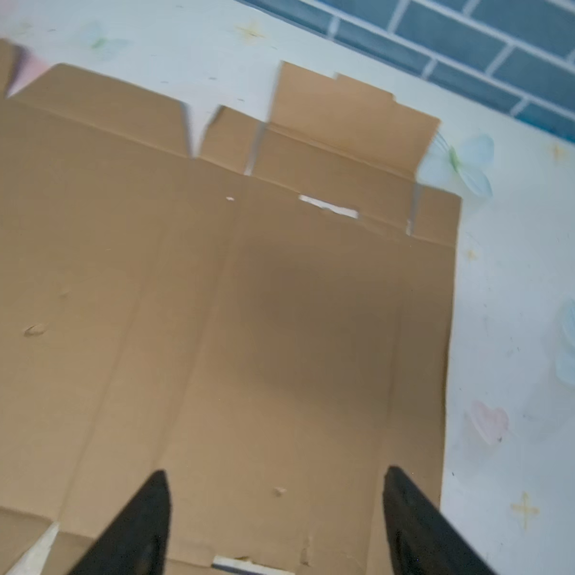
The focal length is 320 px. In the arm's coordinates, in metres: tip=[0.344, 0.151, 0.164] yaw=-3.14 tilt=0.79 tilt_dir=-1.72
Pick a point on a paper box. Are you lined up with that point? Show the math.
Paper box: pixel (102, 298)
Going straight down, the gripper lands at: (236, 442)
Error right in the image ≈ -0.105 m
Error up in the image ≈ 0.098 m
Image right, in the arm's axes = (cos(yaw), sin(yaw)) = (cos(-3.14), sin(-3.14)) = (-1.000, -0.002)
Image up, in the arm's axes = (-sin(yaw), cos(yaw)) = (0.002, -1.000)
Move = error right · image right + error up · image up = -0.105 · (-1.000, -0.002) + 0.098 · (0.002, -1.000) = (0.105, -0.098) m
Target = tip + move = (0.344, 0.151) + (0.105, -0.098) = (0.449, 0.053) m
Distance to move = √(0.105² + (-0.098)²) = 0.144 m
Lined up (within 0.02 m)? 0.144 ≥ 0.02, so no
